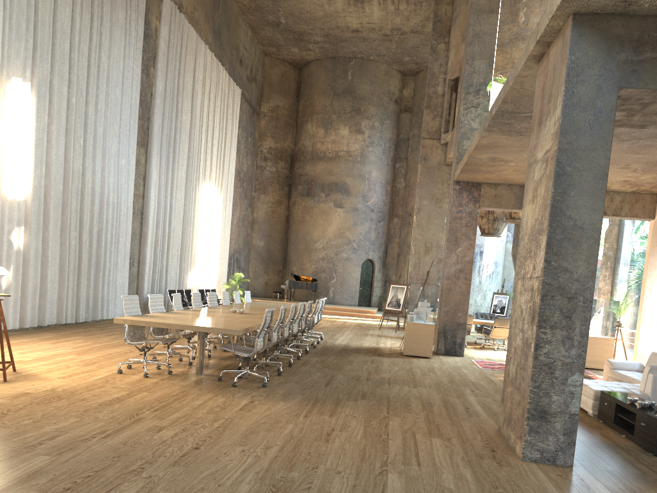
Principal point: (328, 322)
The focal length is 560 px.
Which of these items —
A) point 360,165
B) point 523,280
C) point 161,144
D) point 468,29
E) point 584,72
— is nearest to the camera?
point 584,72

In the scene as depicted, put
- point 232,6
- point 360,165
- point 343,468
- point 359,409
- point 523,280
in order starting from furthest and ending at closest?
point 360,165 → point 232,6 → point 359,409 → point 523,280 → point 343,468

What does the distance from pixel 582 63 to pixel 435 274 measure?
14724mm

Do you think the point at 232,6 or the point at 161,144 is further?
the point at 232,6

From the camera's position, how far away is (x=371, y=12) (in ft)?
69.4

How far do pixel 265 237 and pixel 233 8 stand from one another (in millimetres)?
9772

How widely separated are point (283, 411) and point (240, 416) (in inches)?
21.8

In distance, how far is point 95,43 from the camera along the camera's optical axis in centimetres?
1193

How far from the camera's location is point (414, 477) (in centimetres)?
432

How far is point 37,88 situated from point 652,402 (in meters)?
10.9

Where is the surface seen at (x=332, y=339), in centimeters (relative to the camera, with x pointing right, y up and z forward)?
(9, -42, 1386)

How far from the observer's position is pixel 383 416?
6233 mm

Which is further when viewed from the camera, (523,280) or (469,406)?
(469,406)

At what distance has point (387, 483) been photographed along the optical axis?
4.16m

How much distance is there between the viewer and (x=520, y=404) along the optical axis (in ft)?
17.2

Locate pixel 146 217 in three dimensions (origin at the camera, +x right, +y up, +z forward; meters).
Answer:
(-4.92, 2.85, 15.24)

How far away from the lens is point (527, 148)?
30.1ft

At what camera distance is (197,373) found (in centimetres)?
777

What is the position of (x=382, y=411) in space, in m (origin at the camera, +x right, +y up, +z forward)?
(0.62, -1.02, 6.48)

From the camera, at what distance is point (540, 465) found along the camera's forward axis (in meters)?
4.94

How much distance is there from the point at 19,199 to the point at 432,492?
9266 mm

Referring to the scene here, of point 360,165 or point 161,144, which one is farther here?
point 360,165

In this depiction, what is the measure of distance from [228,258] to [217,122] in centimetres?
536
